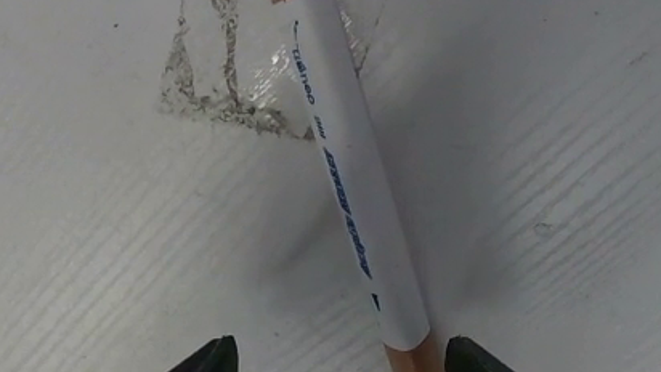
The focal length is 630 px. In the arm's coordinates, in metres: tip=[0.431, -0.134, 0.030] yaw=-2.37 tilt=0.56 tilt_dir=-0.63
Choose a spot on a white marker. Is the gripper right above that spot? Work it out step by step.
White marker: at (321, 55)
Going straight down, the gripper lands at: (348, 290)
Error right in the image ≈ -0.005 m
Error up in the image ≈ 0.061 m
Image right, in the arm's axes = (cos(yaw), sin(yaw)) = (cos(-2.37), sin(-2.37)) = (-0.717, -0.697)
Image up, in the arm's axes = (-sin(yaw), cos(yaw)) = (0.697, -0.717)
Move = error right · image right + error up · image up = -0.005 · (-0.717, -0.697) + 0.061 · (0.697, -0.717) = (0.046, -0.040) m
New position = tip + move = (0.431, -0.134) + (0.046, -0.040) = (0.477, -0.174) m
Length of the move = √(0.046² + (-0.040)²) = 0.061 m
Lined up (within 0.02 m)? 0.061 ≥ 0.02, so no
